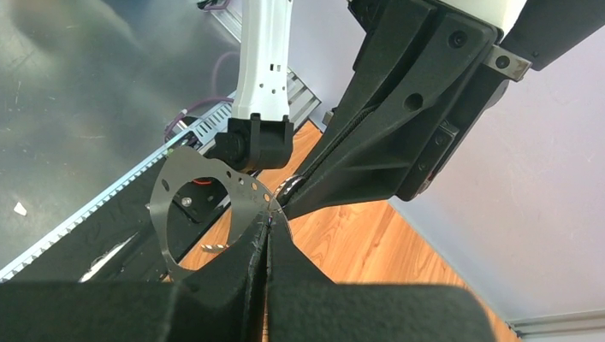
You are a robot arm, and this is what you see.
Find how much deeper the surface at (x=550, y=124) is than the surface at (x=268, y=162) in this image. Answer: 14.5 cm.
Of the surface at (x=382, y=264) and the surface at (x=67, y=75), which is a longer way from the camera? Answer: The surface at (x=382, y=264).
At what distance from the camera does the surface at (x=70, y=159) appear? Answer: 44.7 cm.
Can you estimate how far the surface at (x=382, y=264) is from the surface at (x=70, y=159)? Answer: 54.1 cm.
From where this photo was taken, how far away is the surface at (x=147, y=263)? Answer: 45.0 cm.
